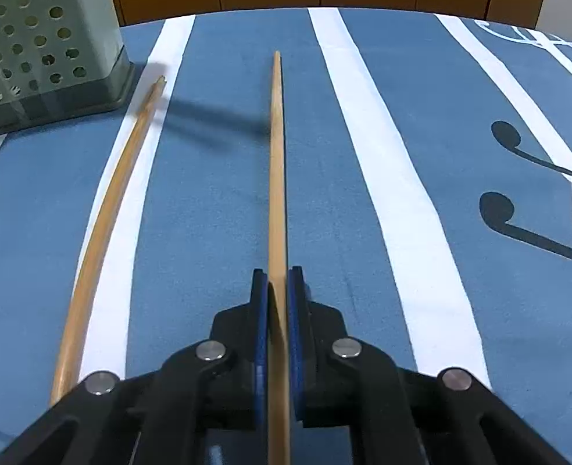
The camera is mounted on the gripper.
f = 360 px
the single chopstick located at <276, 163> z-depth (inches): 6.6
the surface at <469, 318> depth estimate (inches): 4.9
depth of the surface at <258, 319> (inches): 3.5
distance from the surface at <469, 318> to the single chopstick located at <276, 163> (inches): 4.4
closer to camera (the surface at <276, 386> vs the surface at <106, 154>): surface at <276, 386>
the surface at <323, 257> depth value (inches): 5.6
true distance the surface at <323, 257> to the surface at <106, 154> (inches): 5.2
